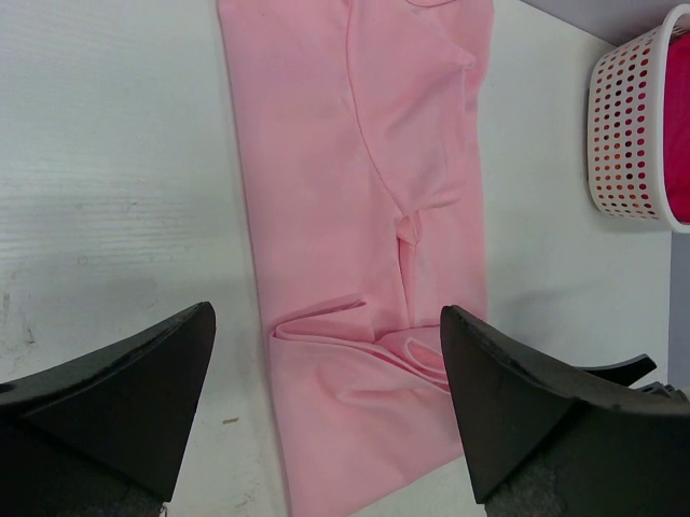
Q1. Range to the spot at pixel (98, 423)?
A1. The spot at pixel (98, 423) sits about 0.079 metres away.

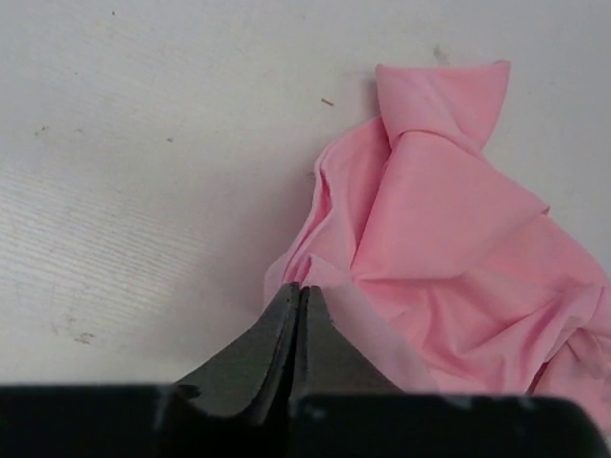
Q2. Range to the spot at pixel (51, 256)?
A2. The spot at pixel (51, 256) sits about 0.290 metres away.

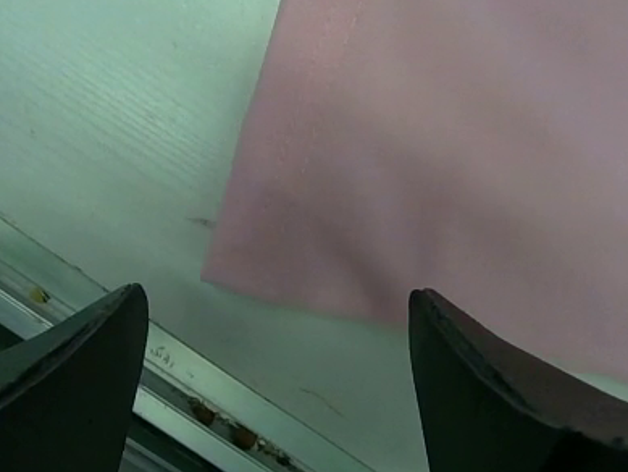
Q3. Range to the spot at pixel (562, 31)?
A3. The spot at pixel (562, 31) sits about 0.166 metres away.

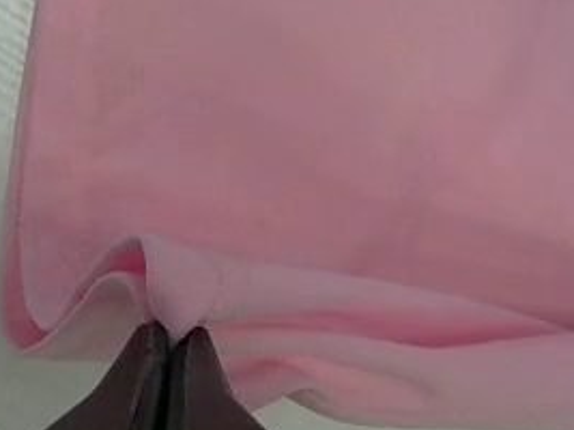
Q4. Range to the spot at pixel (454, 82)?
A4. The spot at pixel (454, 82) sits about 0.262 metres away.

